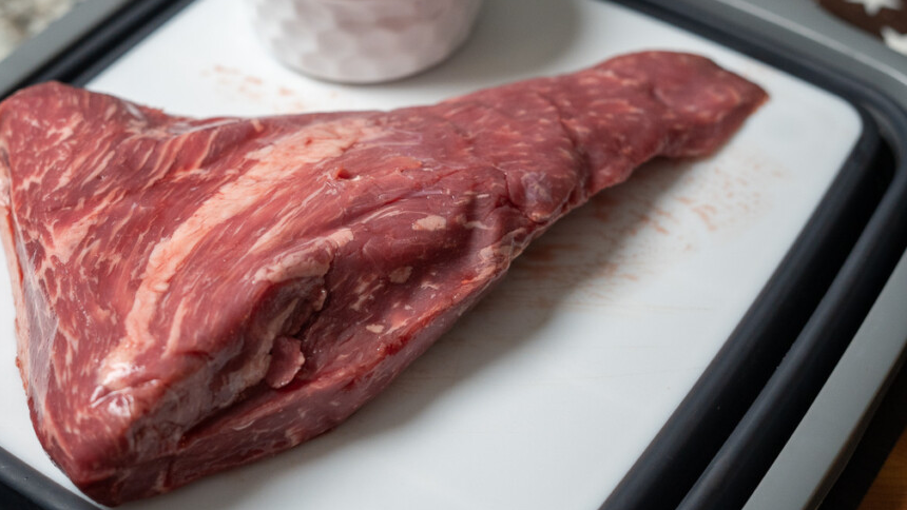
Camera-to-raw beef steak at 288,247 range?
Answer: I'd say 17.7 inches.
